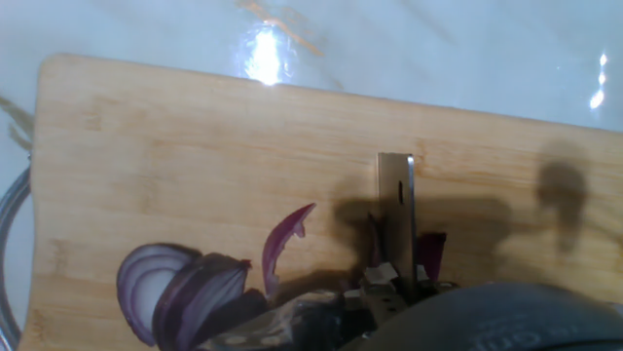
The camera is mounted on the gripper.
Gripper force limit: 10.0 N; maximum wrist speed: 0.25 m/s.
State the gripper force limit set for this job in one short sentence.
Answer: The gripper force limit is 10.0 N.
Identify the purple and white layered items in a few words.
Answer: Pieces of red onion
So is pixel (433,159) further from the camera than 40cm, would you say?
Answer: no
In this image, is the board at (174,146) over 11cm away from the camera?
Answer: yes
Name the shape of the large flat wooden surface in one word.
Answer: Rectangular
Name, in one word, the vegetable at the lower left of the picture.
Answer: Onion
